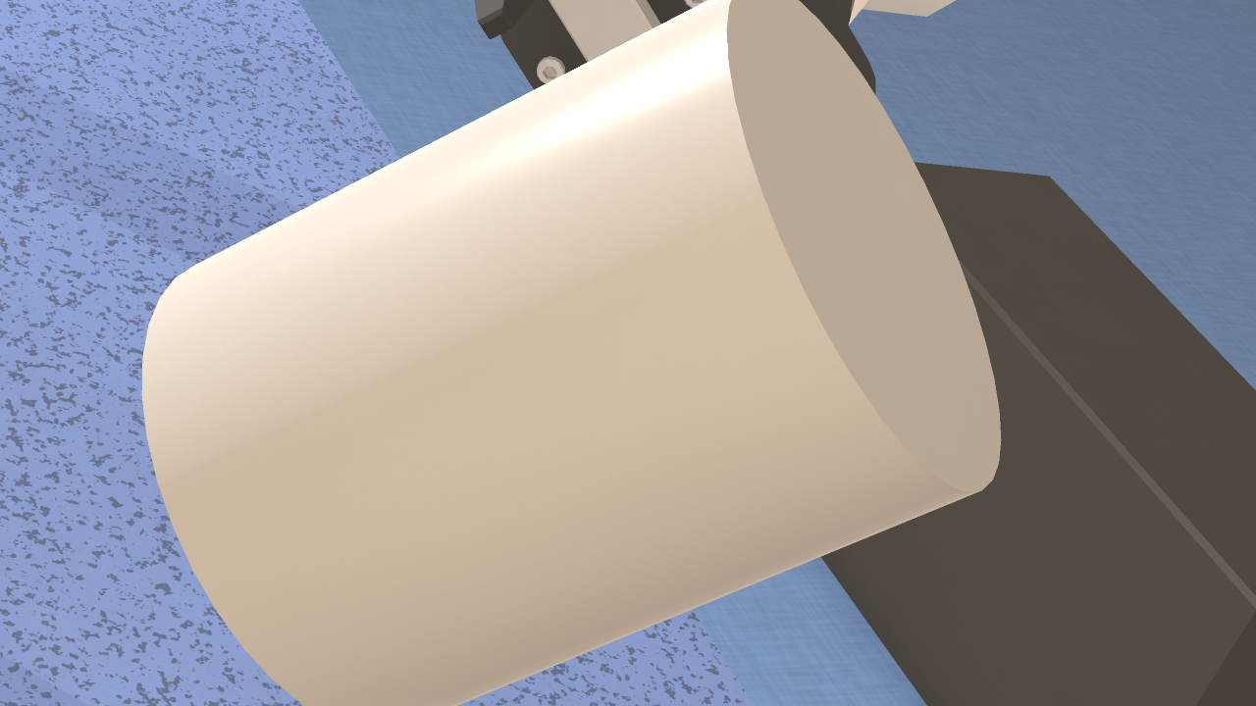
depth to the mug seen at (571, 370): 31.7 centimetres
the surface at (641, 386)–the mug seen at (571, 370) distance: 0.9 centimetres
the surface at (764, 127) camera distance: 31.8 centimetres
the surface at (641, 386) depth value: 31.5 centimetres
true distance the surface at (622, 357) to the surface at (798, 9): 6.7 centimetres
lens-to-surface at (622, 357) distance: 31.5 centimetres
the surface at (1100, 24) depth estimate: 334.1 centimetres
